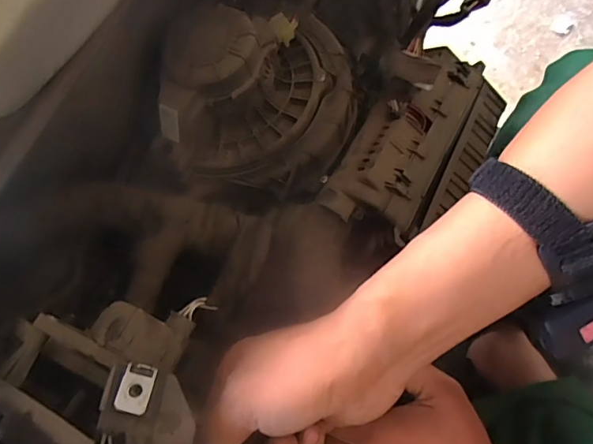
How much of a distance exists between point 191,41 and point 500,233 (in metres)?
0.276

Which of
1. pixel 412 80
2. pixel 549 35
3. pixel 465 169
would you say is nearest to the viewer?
pixel 412 80

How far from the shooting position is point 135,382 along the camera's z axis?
228mm

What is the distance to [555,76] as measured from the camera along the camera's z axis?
316 mm

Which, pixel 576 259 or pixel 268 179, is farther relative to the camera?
pixel 268 179

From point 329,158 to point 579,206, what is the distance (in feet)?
0.741

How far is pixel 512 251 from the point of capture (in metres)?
0.224

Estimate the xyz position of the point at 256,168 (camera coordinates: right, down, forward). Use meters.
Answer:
(-0.034, -0.045, 0.389)

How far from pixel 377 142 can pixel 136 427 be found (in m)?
0.280

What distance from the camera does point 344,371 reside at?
0.226 m

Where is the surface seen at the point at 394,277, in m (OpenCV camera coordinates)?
(0.050, 0.028, 0.236)

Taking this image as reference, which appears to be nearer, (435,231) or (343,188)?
(435,231)

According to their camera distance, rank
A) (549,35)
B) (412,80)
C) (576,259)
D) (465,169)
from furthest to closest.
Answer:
(549,35) → (465,169) → (412,80) → (576,259)

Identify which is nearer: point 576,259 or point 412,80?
point 576,259

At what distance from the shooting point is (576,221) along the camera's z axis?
216 mm

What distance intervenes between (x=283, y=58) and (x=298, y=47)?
1.7cm

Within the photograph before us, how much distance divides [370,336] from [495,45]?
5.800ft

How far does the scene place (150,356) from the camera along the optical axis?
0.877 ft

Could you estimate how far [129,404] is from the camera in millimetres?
224

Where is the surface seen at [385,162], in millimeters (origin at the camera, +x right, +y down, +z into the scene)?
(72, -48, 376)

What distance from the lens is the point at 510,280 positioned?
0.232 meters

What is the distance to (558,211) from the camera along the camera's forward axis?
0.712 ft

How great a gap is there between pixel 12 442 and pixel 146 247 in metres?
0.170
